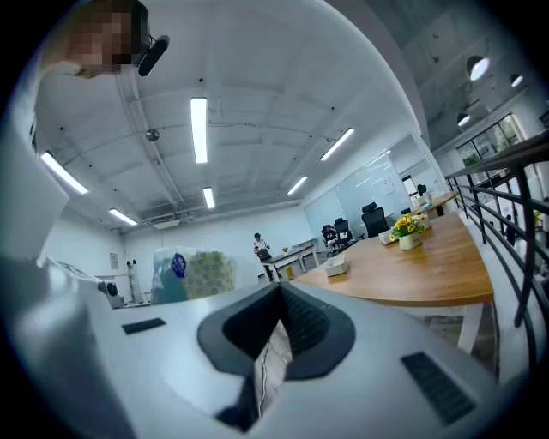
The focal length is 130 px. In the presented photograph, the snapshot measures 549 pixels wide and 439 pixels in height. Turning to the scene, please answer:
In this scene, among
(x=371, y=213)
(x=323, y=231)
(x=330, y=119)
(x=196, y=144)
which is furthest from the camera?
(x=323, y=231)

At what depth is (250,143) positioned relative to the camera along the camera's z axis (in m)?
3.254

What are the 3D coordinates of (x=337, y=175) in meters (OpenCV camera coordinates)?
(2.254, -1.598, 4.475)

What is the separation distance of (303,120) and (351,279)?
3.766 metres

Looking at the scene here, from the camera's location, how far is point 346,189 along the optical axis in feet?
14.029

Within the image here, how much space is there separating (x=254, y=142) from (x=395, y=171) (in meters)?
4.014

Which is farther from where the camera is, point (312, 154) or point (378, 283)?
point (312, 154)

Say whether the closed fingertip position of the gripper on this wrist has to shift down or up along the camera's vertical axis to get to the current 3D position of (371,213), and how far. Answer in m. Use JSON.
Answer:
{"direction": "up", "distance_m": 0.160}

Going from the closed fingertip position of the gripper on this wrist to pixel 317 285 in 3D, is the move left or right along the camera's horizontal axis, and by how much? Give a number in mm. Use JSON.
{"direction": "right", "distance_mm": 233}

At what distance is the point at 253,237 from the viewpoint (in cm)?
529.4

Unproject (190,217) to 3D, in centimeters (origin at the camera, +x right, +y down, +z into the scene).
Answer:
(-307.2, -2.3, 407.2)

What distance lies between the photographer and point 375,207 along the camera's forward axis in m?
2.377

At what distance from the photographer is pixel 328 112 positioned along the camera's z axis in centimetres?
283.8

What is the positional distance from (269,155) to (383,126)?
11.806 feet

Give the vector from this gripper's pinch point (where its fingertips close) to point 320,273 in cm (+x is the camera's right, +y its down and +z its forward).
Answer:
(31.6, 34.3, 75.9)

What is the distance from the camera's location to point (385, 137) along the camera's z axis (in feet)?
8.850

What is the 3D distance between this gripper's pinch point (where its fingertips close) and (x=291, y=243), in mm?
5805

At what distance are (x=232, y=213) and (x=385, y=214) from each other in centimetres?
538.1

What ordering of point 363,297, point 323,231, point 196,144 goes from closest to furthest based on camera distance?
point 363,297 → point 196,144 → point 323,231

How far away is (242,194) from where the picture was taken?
5.426 m

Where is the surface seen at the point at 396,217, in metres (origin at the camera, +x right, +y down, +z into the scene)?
(3.393, -0.018, 2.920)

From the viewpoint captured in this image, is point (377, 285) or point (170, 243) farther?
point (170, 243)

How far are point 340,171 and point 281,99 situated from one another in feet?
10.440

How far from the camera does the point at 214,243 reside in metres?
4.722

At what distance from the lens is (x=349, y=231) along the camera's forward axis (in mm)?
3769

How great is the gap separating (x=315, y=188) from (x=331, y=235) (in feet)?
7.428

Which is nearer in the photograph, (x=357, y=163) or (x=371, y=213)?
(x=371, y=213)
